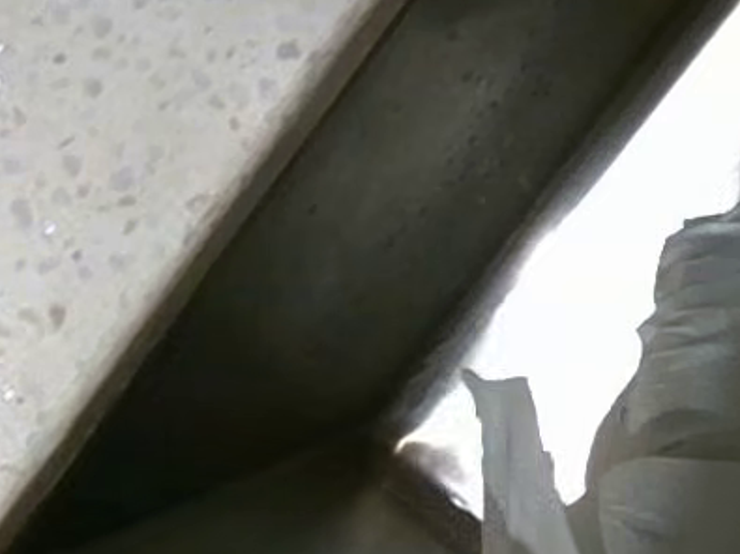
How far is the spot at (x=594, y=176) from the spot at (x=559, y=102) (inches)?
2.3in
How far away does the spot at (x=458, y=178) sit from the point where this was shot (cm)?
33.0cm or so.
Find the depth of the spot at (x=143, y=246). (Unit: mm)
I'd say 244mm.
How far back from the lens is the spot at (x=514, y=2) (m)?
0.274m.
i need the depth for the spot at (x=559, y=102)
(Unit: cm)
35.7cm, roughly.
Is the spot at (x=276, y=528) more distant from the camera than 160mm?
yes
